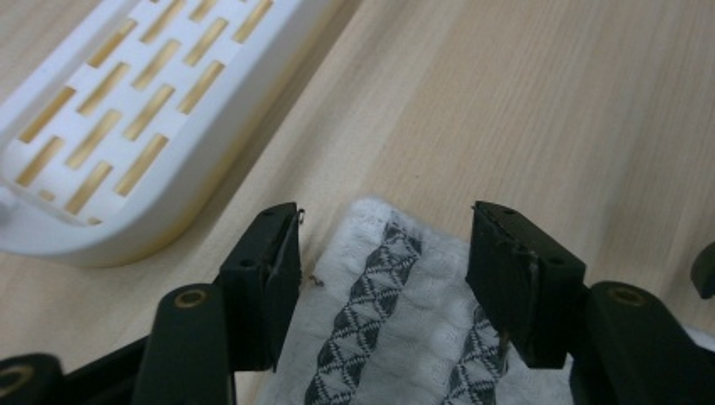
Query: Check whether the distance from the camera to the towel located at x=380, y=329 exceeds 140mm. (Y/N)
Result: N
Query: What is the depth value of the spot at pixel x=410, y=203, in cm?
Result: 12.3cm
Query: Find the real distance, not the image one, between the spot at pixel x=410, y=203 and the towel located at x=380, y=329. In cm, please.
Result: 4.2cm
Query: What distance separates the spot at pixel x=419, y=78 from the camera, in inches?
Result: 5.4in
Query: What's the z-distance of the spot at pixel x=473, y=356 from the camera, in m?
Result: 0.108m
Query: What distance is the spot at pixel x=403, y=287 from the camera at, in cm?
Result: 11.4cm
